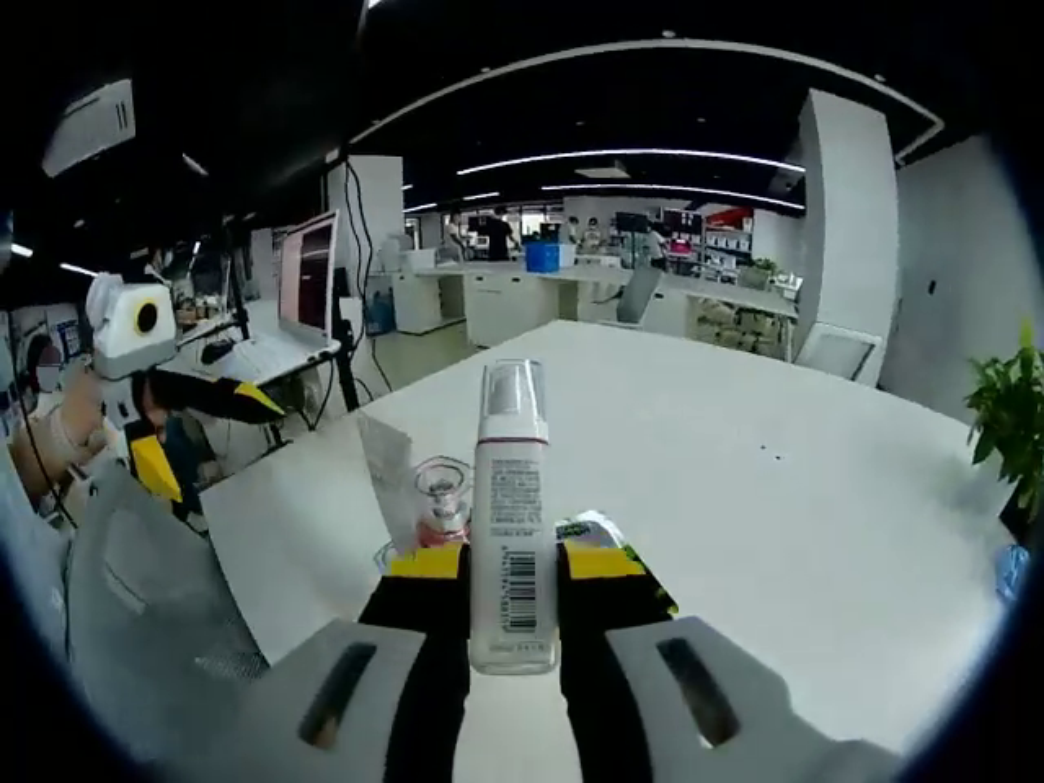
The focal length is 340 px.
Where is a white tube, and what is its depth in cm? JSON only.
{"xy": [513, 537], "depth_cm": 10.5}
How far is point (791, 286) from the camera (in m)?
3.26
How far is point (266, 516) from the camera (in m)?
0.34
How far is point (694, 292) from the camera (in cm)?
201.2
